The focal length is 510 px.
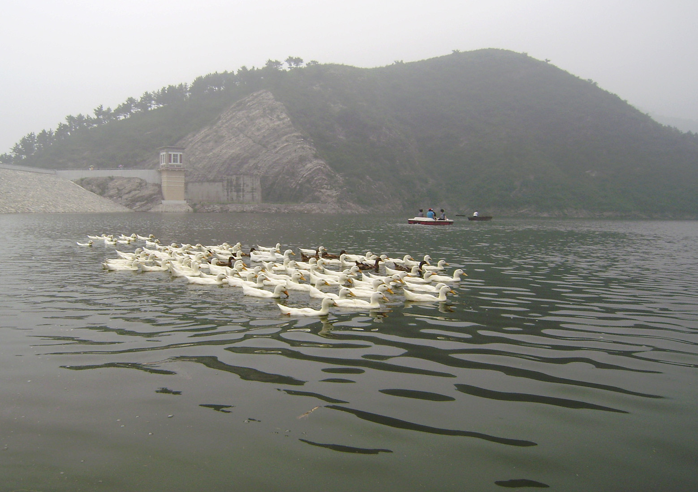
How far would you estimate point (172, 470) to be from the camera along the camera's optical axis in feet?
19.0

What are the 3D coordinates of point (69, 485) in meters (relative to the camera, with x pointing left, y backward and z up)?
(3.00, -5.45, -2.57)

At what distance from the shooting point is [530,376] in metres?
8.95

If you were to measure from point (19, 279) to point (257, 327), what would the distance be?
10.5 m

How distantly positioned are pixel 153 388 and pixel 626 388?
7702 mm

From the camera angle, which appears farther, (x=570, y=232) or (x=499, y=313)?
(x=570, y=232)

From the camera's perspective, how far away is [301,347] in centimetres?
1027

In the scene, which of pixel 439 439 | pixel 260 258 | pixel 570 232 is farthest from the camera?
pixel 570 232

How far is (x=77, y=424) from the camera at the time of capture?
6734 millimetres

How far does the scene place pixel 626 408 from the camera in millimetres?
7676

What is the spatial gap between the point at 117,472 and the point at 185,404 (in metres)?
1.73

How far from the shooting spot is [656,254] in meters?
30.2

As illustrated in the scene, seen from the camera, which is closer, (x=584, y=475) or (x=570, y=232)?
(x=584, y=475)

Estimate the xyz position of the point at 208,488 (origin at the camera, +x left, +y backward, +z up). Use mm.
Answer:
(1514, -5492, -2624)

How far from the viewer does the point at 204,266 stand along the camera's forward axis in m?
20.2

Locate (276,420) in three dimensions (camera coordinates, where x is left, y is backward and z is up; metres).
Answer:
(1.00, -6.99, -2.40)

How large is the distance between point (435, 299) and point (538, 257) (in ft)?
47.8

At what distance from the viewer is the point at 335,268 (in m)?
22.1

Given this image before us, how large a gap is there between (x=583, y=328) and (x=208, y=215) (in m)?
69.4

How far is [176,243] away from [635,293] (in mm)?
23809

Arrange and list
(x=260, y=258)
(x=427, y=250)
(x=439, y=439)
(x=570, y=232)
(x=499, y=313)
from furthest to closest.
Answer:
(x=570, y=232)
(x=427, y=250)
(x=260, y=258)
(x=499, y=313)
(x=439, y=439)

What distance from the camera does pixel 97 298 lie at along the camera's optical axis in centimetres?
1443

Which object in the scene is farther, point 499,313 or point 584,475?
point 499,313
